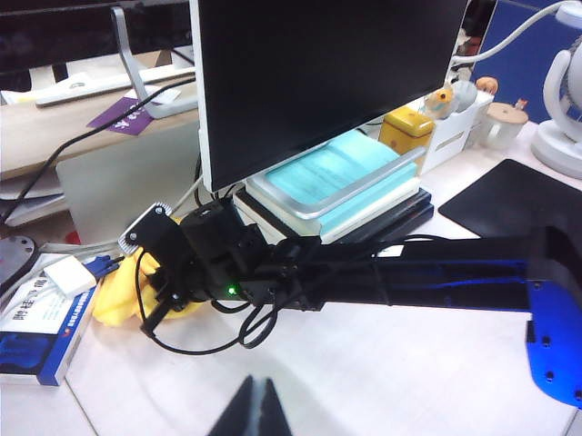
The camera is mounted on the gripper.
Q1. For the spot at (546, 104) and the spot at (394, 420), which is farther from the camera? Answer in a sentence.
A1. Of the spot at (546, 104) and the spot at (394, 420), the more distant from the viewpoint is the spot at (546, 104).

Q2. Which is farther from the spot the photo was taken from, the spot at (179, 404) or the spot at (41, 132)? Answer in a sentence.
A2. Seen from the camera, of the spot at (179, 404) and the spot at (41, 132) the further one is the spot at (41, 132).

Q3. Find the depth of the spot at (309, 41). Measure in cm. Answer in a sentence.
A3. In camera coordinates, the spot at (309, 41) has a depth of 46.1 cm.

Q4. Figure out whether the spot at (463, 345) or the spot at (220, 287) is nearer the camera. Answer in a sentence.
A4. Of the spot at (220, 287) and the spot at (463, 345), the shallower in depth is the spot at (220, 287).

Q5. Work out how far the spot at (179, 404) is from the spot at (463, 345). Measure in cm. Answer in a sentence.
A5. A straight line from the spot at (179, 404) to the spot at (463, 345) would be 36.7 cm long.

